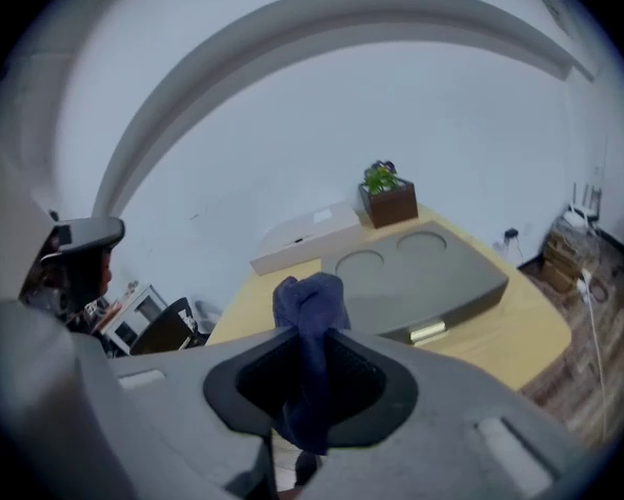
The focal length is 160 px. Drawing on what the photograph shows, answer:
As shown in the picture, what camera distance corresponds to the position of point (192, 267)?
83.7 centimetres

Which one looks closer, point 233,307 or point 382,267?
point 382,267

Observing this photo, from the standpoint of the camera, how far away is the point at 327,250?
40.3 centimetres

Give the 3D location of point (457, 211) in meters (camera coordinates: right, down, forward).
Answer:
(0.624, -0.170, 0.529)

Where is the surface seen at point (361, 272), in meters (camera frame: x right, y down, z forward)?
(0.077, 0.034, 0.239)

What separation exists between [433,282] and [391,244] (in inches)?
4.20

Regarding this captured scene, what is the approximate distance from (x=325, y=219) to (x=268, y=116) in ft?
1.373

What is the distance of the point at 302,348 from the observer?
0.311 ft

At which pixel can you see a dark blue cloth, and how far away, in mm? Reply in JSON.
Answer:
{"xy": [312, 299], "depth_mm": 102}

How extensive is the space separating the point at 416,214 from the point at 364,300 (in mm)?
330

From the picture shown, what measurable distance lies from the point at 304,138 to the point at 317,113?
0.096m

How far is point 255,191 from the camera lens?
589 mm

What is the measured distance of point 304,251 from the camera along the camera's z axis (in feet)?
1.337

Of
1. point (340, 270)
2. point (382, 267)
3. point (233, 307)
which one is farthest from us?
point (233, 307)

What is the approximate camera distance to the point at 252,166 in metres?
0.543

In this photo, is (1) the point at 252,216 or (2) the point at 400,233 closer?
(2) the point at 400,233

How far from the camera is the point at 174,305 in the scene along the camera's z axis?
0.731m

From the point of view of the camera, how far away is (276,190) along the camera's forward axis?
1.907ft
